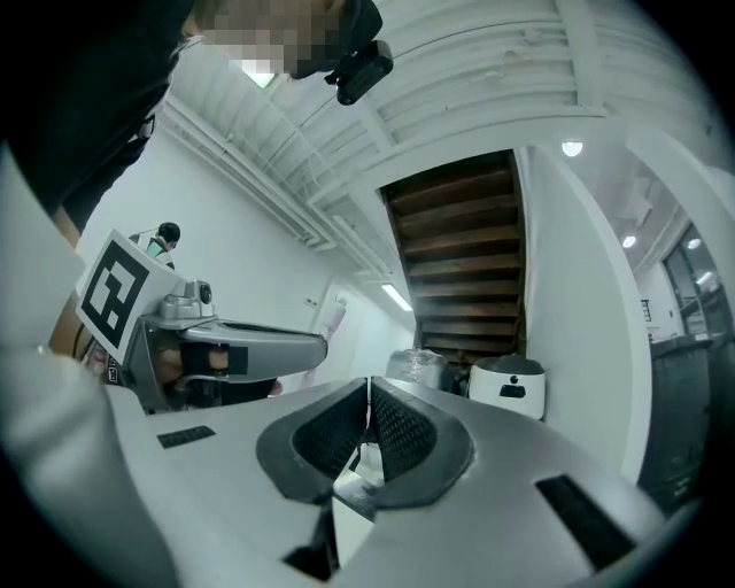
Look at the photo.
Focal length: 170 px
camera depth of the spot at (372, 269) (m)	2.56
which nearer the spot at (373, 270) or the spot at (256, 187)	spot at (256, 187)
the spot at (308, 326) compared to the spot at (415, 147), nearer	spot at (415, 147)
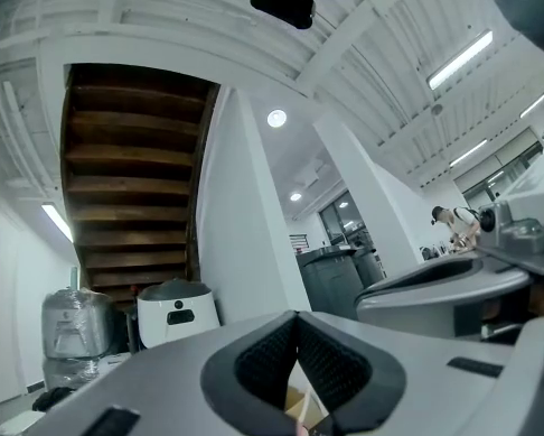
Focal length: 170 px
camera depth of the spot at (387, 270) (m)	0.91
which nearer the spot at (368, 123) or the spot at (368, 194)	spot at (368, 194)
the spot at (399, 238) compared to the spot at (302, 286), nearer	spot at (302, 286)
